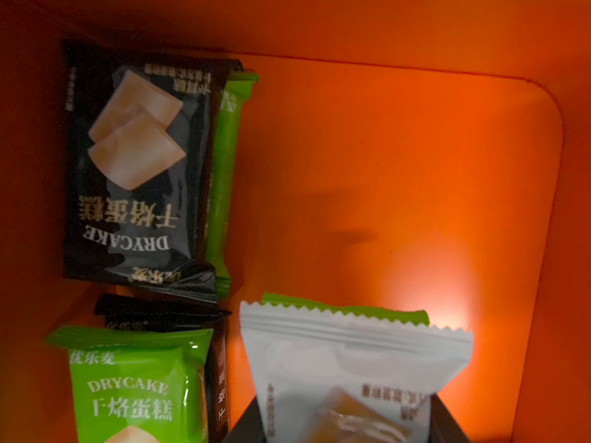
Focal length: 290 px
What's the range from the camera to the surface at (417,52)? Reply in plain English.
The image puts the surface at (417,52) at a depth of 9.4 cm.
So how far away from us is the surface at (119,343) in this picture? Reply in plain English.
The z-distance from the camera to the surface at (119,343) is 10.8 cm.
Determine the distance from the surface at (417,52) to the surface at (54,195). Reply in plain English.
The vector from the surface at (417,52) to the surface at (54,195) has a length of 12.4 cm.
